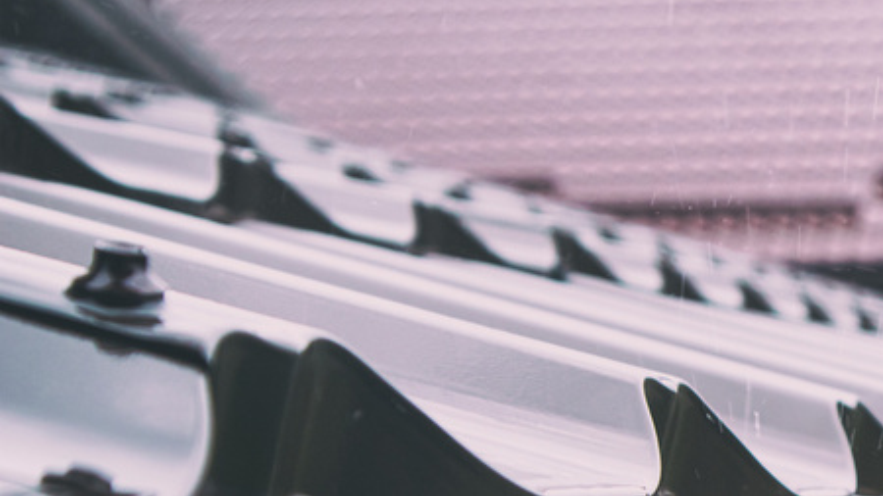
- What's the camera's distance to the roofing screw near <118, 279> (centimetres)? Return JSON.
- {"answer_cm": 31.4}
